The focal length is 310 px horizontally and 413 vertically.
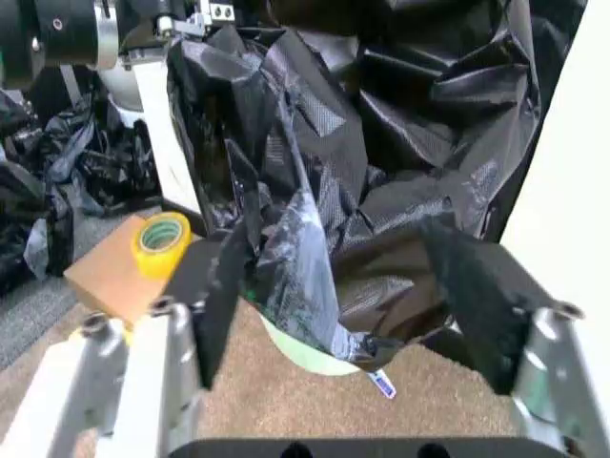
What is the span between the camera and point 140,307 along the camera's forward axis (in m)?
0.62

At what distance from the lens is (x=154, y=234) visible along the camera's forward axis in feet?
2.26

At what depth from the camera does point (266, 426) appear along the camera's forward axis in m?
0.54

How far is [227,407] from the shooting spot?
55.0cm

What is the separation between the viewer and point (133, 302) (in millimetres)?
624

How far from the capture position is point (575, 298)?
1.530ft

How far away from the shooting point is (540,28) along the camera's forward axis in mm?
285

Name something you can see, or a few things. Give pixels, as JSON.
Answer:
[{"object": "bag", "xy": [305, 238]}, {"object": "yellow tape roll", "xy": [160, 243]}]

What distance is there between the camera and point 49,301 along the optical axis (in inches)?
28.48
